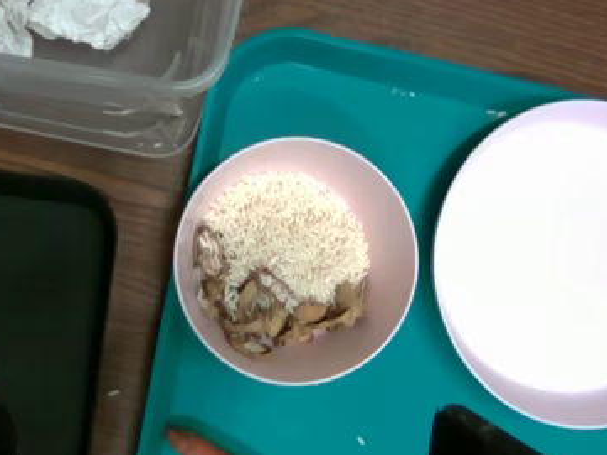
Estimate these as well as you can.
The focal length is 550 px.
Prompt: Work out how far the spot at pixel (x=116, y=341) is from the camera's viewpoint. Reply in plain English.
Response: About 289mm.

Prompt: Distance of the spot at pixel (x=523, y=395) from the lens? Reply in plain English.
Response: Somewhere near 328mm.

Prompt: What's the distance to the spot at pixel (x=138, y=219) from the camera position? Reply in plain English.
Response: It's about 294mm away.

Prompt: Which is closest to the camera between the spot at pixel (x=562, y=272) and the spot at pixel (x=370, y=183)? Reply in plain English.
Response: Should be the spot at pixel (x=370, y=183).

Prompt: Depth estimate for the spot at pixel (x=389, y=432), please. Reply in plain English.
Response: That's 324mm.

Prompt: i need the depth for the spot at pixel (x=185, y=15)
Reply in plain English.
Response: 299mm, roughly.

